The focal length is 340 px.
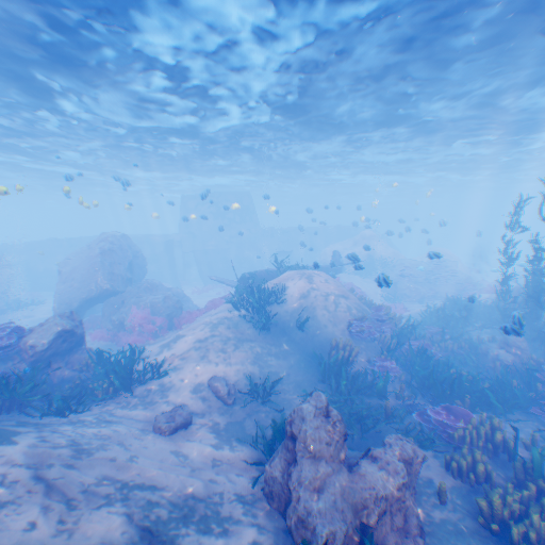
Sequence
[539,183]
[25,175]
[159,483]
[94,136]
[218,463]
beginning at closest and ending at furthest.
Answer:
[159,483]
[218,463]
[94,136]
[25,175]
[539,183]

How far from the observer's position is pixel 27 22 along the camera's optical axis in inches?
428

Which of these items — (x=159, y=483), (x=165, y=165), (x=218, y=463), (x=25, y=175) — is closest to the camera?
(x=159, y=483)

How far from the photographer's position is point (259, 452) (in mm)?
8757

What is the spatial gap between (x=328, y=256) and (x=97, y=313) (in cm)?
2339

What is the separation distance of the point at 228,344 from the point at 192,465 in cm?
551

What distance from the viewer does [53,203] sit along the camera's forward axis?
70.3 metres

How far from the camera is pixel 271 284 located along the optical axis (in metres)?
17.4

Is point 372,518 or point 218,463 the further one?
point 218,463

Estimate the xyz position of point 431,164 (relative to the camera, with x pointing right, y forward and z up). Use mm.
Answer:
(16563, 36402, 11330)

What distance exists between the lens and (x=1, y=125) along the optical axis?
20.7 meters

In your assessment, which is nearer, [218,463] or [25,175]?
[218,463]

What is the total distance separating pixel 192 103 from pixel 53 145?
14.6 metres

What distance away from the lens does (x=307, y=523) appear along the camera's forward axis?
564 cm

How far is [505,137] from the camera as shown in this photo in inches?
1051

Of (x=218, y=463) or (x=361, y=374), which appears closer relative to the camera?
(x=218, y=463)

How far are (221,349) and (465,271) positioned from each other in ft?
103

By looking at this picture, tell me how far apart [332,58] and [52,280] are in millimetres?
34580

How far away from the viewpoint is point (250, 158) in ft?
103

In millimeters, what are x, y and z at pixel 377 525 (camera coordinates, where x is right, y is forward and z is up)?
(1852, 6213, -4502)

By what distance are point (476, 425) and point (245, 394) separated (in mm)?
6574

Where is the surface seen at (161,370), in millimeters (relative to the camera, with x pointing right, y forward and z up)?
(-3851, 11586, -3385)

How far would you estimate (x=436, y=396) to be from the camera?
1129 centimetres
